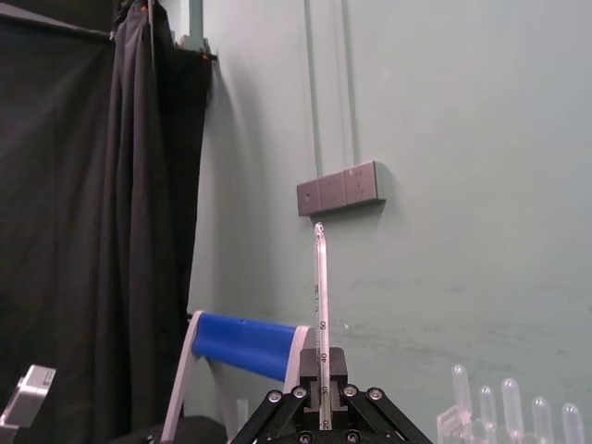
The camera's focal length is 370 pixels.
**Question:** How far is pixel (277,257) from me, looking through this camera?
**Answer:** about 44 in

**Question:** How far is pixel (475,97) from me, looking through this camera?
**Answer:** about 27 in

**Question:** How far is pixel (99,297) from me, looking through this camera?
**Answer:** about 41 in

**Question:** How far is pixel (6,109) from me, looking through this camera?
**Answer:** about 43 in

